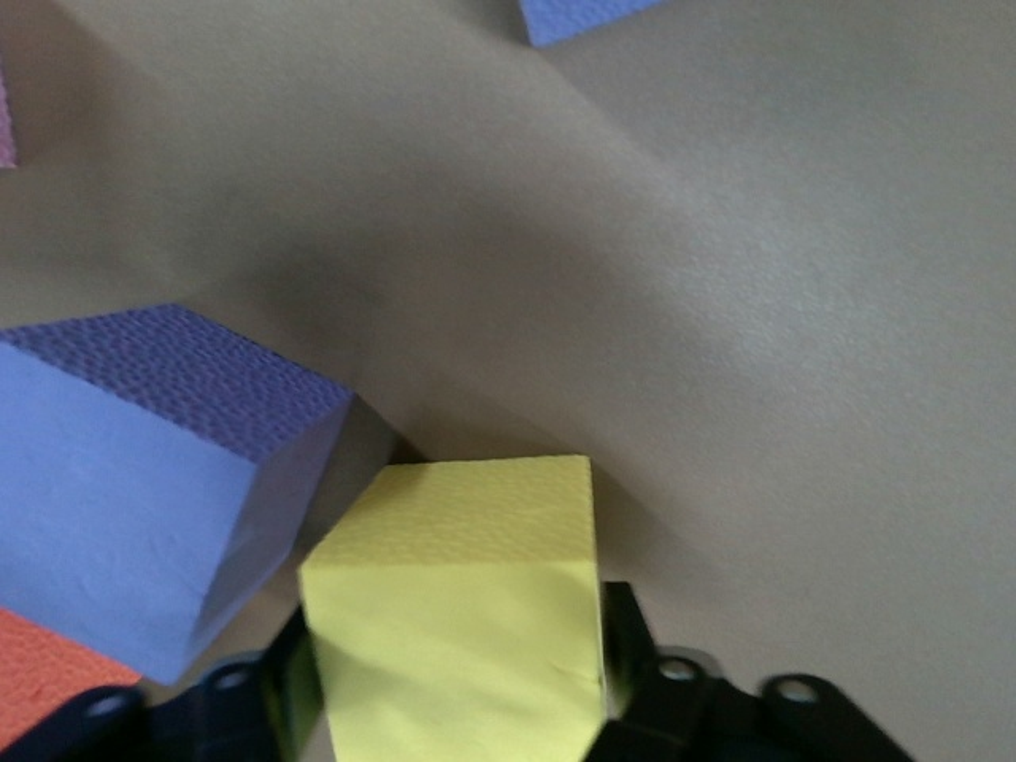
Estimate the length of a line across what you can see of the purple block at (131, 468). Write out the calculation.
Actual size ≈ 8.2 cm
Opposite edges: (54, 631), (203, 318)
Apparent size = sqrt((203 - 54)^2 + (631 - 318)^2) = 347 px
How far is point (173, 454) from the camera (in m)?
0.12
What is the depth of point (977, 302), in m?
0.15
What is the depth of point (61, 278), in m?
0.18
